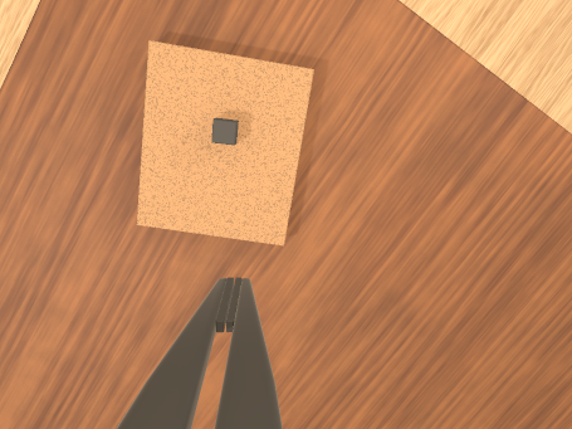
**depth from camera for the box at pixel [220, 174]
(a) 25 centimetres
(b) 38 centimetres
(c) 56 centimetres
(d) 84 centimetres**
b

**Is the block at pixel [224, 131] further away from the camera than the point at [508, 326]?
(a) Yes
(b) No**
b

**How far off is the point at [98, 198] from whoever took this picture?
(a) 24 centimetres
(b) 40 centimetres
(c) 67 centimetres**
b

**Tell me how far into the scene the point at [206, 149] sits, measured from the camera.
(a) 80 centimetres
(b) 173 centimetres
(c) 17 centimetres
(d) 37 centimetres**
d

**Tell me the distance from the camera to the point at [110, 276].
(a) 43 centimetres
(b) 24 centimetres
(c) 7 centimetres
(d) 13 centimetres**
a

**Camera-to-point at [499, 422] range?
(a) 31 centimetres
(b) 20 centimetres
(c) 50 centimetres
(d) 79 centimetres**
c

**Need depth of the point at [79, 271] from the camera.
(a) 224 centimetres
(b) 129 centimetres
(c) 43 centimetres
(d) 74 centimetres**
c

